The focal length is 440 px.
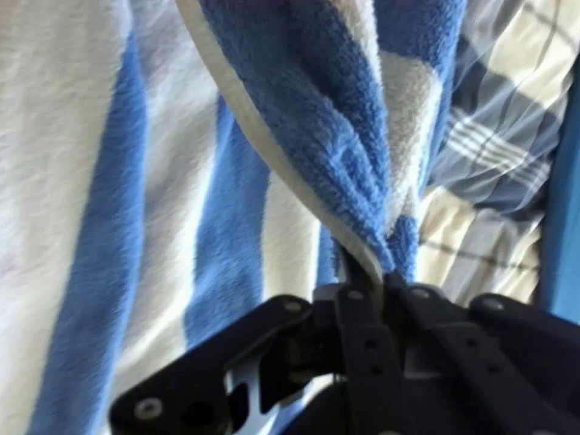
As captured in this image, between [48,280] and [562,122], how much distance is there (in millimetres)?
619

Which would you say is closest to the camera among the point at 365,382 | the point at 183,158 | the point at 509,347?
the point at 365,382

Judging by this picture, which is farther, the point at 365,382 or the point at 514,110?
the point at 514,110

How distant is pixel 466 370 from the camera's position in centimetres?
8.9

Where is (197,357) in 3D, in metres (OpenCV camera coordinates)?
(-0.021, 0.031, 0.099)

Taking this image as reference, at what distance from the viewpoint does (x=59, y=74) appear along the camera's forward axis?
0.227 m

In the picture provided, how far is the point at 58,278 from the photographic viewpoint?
10.52 inches

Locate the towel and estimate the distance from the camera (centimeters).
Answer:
(166, 199), 28.7 centimeters

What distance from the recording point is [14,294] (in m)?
0.253

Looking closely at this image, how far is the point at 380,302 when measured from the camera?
0.467 ft

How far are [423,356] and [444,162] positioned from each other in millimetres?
410

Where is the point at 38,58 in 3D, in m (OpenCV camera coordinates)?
(-0.125, -0.079, 0.219)

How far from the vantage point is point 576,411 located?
103 millimetres

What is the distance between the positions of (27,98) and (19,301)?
0.118 meters

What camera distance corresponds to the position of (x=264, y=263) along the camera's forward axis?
0.374 m

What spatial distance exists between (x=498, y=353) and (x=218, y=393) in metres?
0.059

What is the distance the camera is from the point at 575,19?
1.771 ft

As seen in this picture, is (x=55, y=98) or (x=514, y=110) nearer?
(x=55, y=98)
